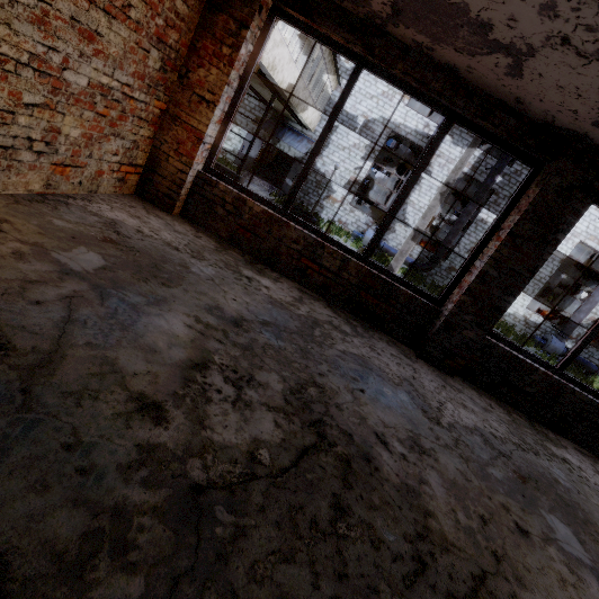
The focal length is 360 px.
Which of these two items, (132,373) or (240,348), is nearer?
(132,373)

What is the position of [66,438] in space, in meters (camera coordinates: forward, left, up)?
(1.60, 1.01, -0.60)

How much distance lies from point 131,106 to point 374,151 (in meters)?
20.7

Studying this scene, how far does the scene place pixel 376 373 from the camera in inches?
151

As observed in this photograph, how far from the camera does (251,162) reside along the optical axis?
77.3 ft

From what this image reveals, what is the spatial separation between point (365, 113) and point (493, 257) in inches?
808

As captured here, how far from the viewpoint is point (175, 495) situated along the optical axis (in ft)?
5.29

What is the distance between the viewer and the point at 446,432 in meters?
3.46

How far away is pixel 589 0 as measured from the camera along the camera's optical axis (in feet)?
7.28

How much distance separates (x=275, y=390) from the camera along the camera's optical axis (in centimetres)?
267

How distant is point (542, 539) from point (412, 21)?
479 centimetres

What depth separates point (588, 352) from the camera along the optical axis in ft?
77.8

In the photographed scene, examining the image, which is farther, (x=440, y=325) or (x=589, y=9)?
(x=440, y=325)

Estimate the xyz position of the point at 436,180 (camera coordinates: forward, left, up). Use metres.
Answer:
(22.21, -8.56, 7.44)

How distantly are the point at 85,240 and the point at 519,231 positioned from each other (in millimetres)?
4727

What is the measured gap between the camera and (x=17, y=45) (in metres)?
2.62

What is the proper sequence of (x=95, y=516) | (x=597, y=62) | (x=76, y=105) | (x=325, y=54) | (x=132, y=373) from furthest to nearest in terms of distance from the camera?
(x=325, y=54) > (x=76, y=105) > (x=597, y=62) > (x=132, y=373) > (x=95, y=516)

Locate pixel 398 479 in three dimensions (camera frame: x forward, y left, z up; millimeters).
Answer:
(2487, -680, -1232)

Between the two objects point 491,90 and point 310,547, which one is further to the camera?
point 491,90

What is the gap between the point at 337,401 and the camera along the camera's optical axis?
296cm

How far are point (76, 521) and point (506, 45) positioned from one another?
443 cm

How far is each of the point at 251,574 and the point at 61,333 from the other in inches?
63.6

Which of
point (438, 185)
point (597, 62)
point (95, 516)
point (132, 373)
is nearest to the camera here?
point (95, 516)
